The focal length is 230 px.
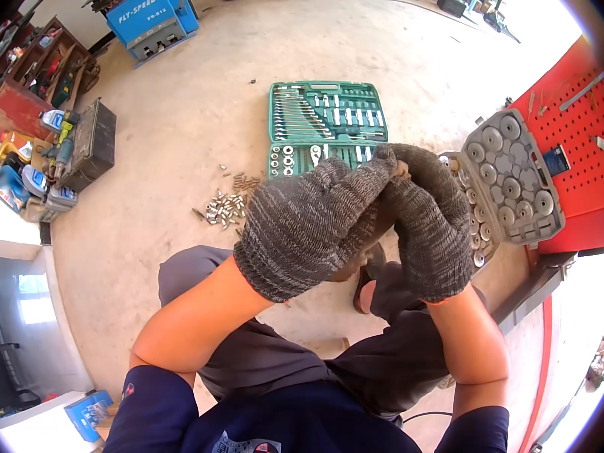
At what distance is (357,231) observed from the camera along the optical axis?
17.7cm

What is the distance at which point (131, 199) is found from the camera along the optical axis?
82.7cm

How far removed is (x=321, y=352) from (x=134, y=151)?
1.209 metres

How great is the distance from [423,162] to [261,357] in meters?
0.402

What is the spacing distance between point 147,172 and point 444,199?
107.4 cm

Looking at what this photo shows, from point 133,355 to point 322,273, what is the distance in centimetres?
28.2

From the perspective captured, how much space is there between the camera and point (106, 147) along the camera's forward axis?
79.4 centimetres

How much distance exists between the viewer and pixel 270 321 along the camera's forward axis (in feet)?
2.506

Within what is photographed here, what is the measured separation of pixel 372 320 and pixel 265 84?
3.499 feet

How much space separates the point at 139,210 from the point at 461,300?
107.6 cm

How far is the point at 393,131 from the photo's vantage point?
85.6 centimetres

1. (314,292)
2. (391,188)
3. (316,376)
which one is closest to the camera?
(391,188)

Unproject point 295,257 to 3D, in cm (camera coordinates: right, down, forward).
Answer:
(-0.5, 2.1, 15.5)

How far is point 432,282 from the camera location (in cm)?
16.1

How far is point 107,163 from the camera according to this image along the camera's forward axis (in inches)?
31.99

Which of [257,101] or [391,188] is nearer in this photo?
[391,188]

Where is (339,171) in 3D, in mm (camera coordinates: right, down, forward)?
(27, -40, 165)

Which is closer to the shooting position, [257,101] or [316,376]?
[316,376]

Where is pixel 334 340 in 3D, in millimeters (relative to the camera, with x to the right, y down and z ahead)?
(118, 394, 731)

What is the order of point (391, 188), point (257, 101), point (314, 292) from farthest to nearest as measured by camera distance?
point (257, 101), point (314, 292), point (391, 188)

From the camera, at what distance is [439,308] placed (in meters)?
0.185

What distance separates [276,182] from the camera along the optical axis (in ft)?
0.595
